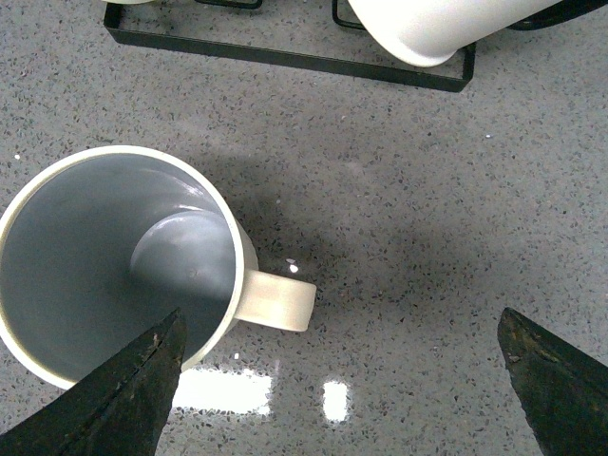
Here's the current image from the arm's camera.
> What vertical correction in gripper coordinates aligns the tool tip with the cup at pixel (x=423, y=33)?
6.3 centimeters up
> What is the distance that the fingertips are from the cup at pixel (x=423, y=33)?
~12.2 centimeters
